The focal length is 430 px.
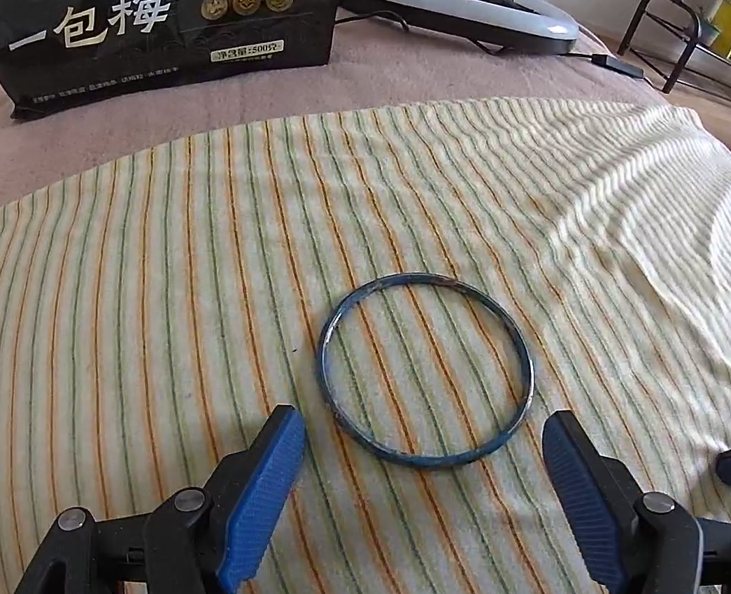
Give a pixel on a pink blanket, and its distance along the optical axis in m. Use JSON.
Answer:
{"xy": [488, 73], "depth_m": 0.277}

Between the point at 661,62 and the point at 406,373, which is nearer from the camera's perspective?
the point at 406,373

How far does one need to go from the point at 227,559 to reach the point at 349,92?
240mm

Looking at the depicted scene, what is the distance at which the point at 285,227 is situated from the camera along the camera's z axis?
0.163 m

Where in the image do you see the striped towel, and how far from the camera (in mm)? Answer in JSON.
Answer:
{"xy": [138, 283], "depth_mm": 142}

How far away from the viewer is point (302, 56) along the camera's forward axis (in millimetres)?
247

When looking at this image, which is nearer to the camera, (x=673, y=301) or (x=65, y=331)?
(x=65, y=331)

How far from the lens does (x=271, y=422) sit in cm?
10.8

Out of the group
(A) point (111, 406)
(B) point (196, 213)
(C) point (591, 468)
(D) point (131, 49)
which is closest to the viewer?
(C) point (591, 468)

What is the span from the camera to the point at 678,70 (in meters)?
1.169

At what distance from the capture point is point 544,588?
0.096m

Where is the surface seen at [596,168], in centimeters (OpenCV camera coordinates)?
(12.9, -7.4, 21.1)

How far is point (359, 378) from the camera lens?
0.131m

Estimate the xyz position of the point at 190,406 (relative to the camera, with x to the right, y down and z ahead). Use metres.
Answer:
(-0.053, 0.032, 0.120)

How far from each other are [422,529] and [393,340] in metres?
0.061

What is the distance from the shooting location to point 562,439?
0.095 meters

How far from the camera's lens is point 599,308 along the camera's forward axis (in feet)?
0.514

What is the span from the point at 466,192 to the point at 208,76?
0.590ft

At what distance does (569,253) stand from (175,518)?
0.172 metres

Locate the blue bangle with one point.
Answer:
[341,325]
